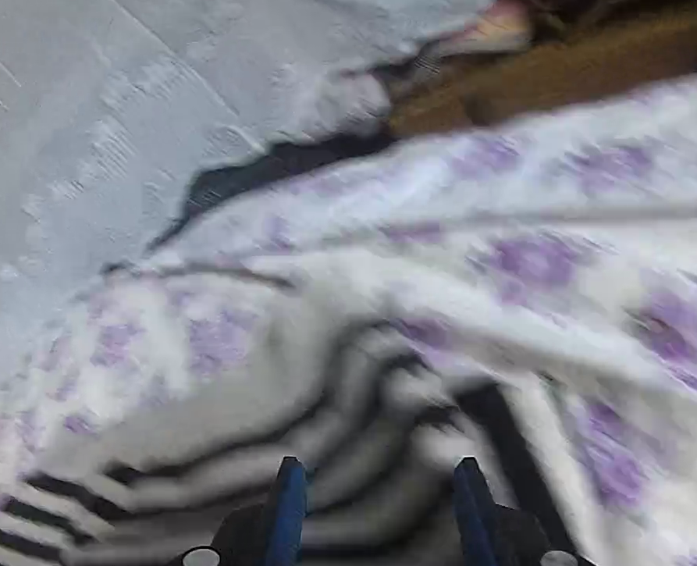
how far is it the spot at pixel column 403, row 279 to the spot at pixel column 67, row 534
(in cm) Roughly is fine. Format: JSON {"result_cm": 29}
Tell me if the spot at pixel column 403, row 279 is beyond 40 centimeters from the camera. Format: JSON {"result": false}
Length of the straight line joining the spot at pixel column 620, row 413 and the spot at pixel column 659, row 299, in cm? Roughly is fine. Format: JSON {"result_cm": 5}
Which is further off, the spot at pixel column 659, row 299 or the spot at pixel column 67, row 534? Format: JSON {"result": "spot at pixel column 67, row 534"}
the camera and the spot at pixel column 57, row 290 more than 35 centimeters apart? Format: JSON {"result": true}
